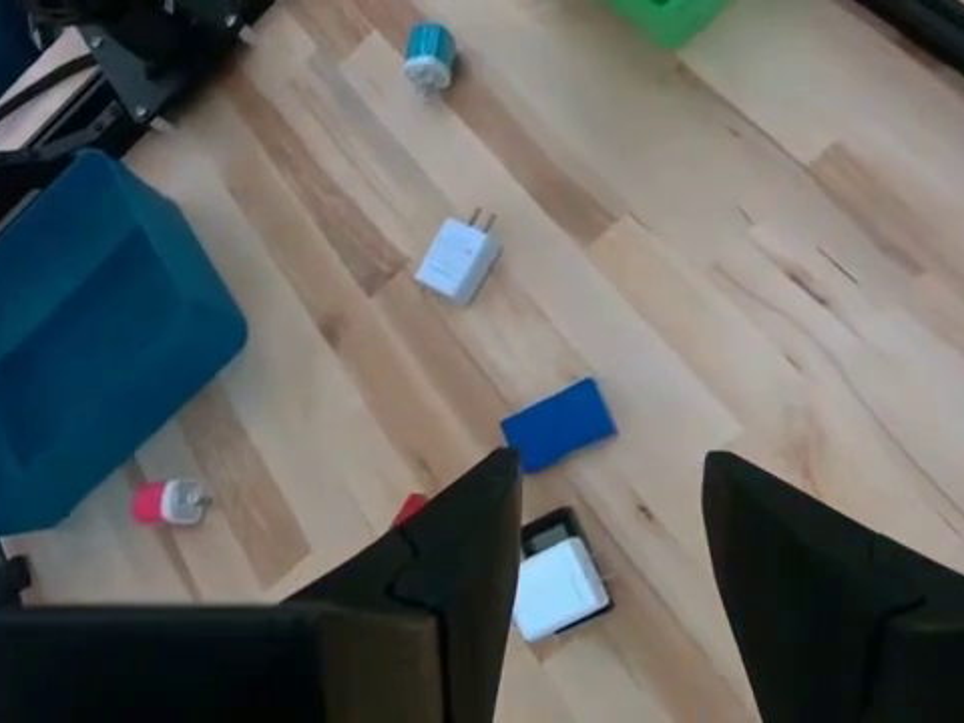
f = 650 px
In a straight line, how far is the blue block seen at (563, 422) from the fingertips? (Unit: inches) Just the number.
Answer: 11
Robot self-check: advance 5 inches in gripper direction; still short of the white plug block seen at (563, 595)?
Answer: yes
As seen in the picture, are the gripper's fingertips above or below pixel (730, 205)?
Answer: below
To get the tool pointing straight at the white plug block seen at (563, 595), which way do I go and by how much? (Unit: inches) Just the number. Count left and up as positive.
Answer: (0, -7)
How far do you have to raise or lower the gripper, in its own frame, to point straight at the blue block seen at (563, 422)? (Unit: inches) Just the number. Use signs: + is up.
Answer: -4
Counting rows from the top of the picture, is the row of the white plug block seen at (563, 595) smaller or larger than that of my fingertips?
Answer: larger
